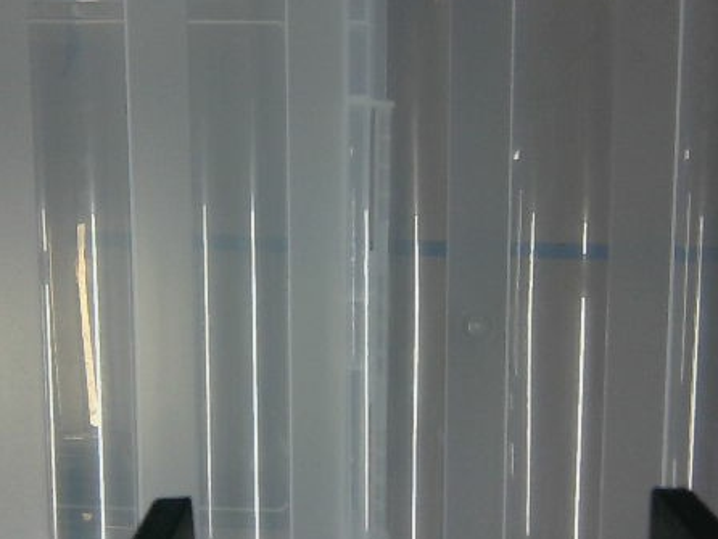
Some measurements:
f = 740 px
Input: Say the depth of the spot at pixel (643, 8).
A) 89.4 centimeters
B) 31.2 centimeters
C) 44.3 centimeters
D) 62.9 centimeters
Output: C) 44.3 centimeters
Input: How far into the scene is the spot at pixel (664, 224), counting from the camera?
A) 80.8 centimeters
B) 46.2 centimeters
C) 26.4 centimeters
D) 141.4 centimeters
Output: B) 46.2 centimeters
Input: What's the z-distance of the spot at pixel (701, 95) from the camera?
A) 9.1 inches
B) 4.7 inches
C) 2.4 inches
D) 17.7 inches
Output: D) 17.7 inches
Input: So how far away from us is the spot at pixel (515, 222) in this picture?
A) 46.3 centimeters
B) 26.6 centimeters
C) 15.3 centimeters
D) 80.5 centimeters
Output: A) 46.3 centimeters
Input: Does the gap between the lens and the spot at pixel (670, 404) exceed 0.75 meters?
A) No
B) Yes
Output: A) No
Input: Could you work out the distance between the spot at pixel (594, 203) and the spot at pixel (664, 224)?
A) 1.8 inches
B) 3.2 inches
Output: A) 1.8 inches
